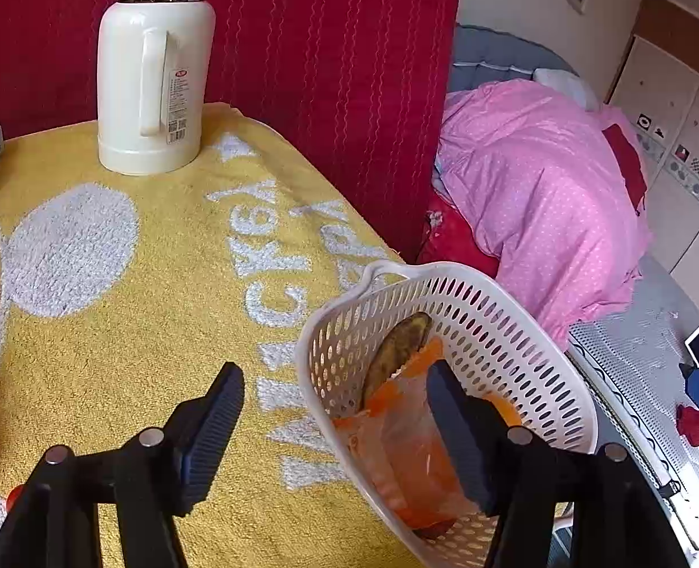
farther from camera (the surface at column 275, row 477 vs the surface at column 418, row 262) = the surface at column 418, row 262
distance from the surface at column 275, row 477 to the surface at column 235, row 335 = 9.6 centimeters
depth to the surface at column 557, row 426 = 19.4 centimeters
farther object (the surface at column 627, row 215 | the surface at column 89, row 450) = the surface at column 627, row 215
range to the surface at column 585, row 327 = 90.9 centimeters
depth reading for the surface at column 235, row 335 = 22.2 centimeters
